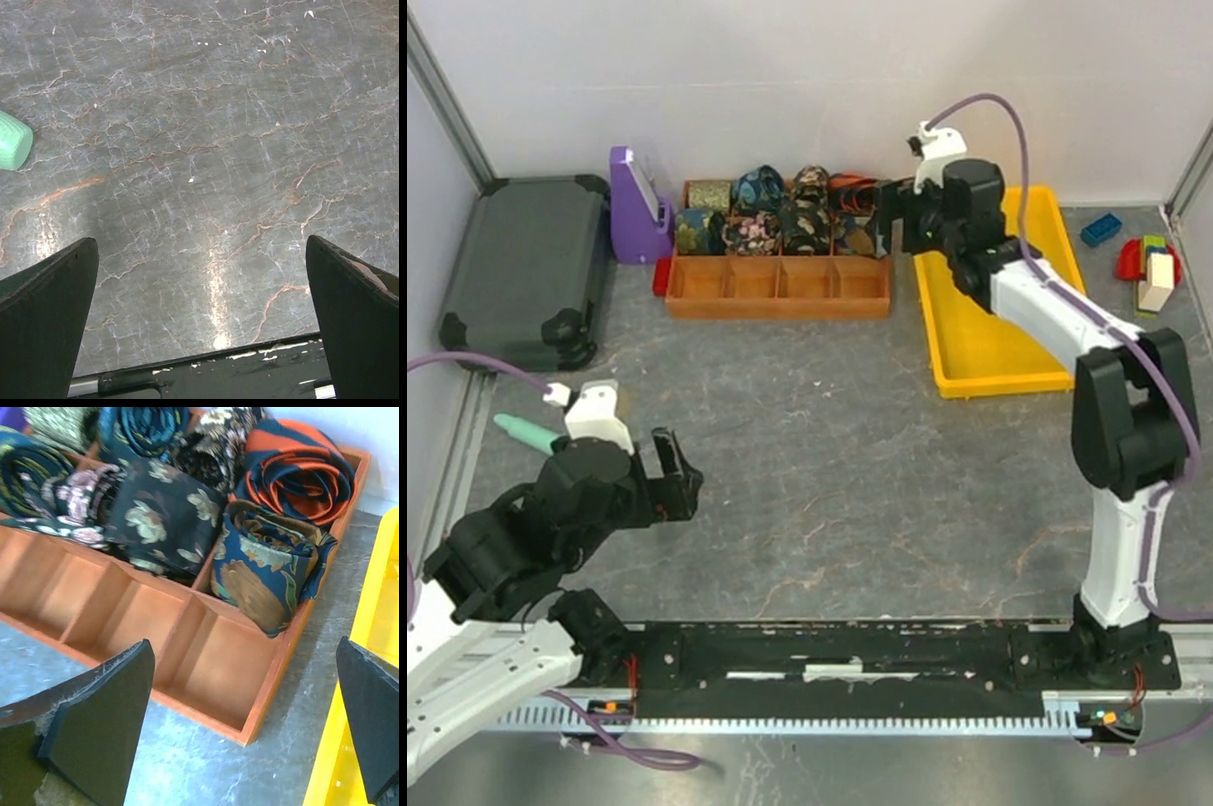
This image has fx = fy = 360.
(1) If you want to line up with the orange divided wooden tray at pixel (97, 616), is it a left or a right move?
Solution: left
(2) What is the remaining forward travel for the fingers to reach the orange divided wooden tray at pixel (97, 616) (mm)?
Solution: 116
